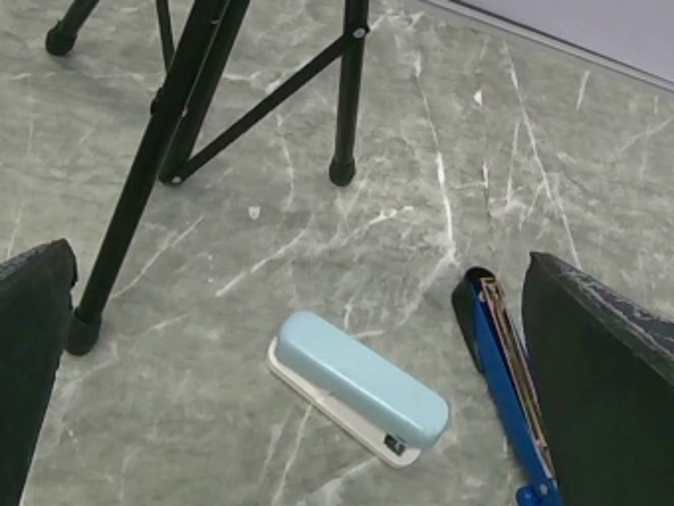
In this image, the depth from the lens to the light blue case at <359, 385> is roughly 43.0 cm.
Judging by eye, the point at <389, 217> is 55.7 cm from the camera.
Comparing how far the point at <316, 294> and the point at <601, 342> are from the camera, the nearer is the point at <601, 342>.
